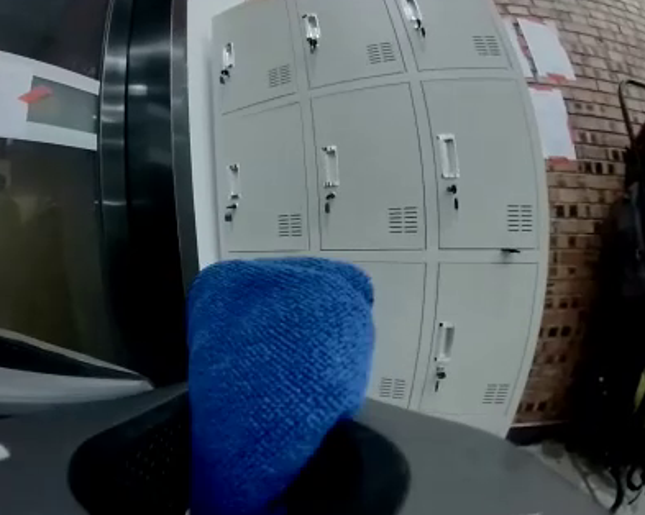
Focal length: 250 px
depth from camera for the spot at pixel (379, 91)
23.3in
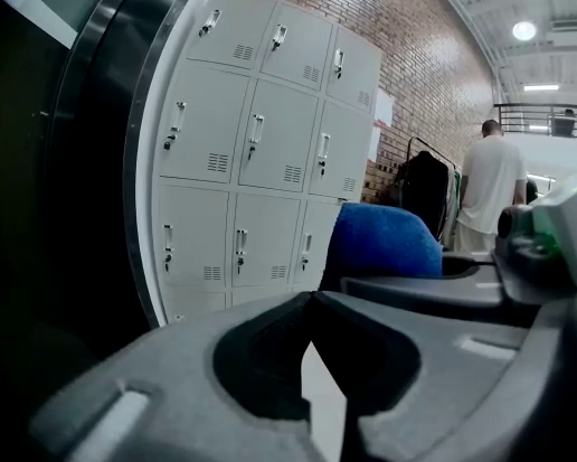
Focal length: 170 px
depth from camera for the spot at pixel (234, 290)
29.5in
